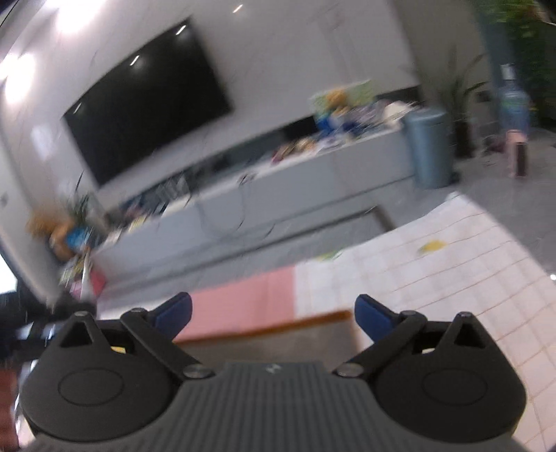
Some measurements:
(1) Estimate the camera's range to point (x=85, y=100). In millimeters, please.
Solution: About 1264 millimeters
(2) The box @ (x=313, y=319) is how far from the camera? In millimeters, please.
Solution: About 237 millimeters
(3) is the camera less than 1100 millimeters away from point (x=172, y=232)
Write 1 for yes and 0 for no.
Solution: 0
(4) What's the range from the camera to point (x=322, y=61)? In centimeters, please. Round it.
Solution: About 129 centimeters
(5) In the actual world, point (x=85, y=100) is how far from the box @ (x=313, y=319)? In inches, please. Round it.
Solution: About 78 inches
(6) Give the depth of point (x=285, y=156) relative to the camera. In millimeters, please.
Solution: About 1529 millimeters
